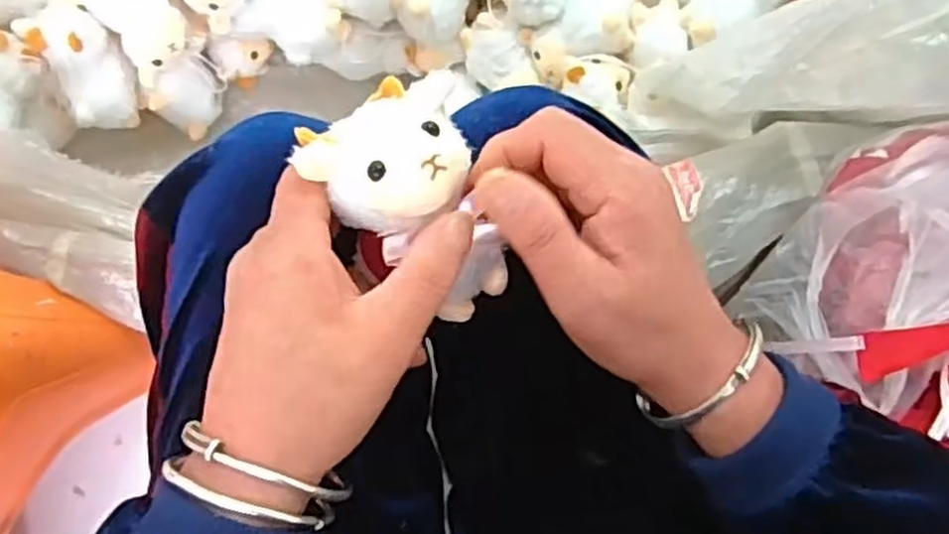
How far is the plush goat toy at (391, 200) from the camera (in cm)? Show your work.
Opposite edges: (380, 83), (501, 294)
Actual size ≈ 10.0 cm
Size in pixels = √((501 - 380)² + (294 - 83)²) = 243 px
Focal length ≈ 780 px
Depth = focal length × actual size / size in pixels = 780 × 10.0 / 243 = 32.1 cm
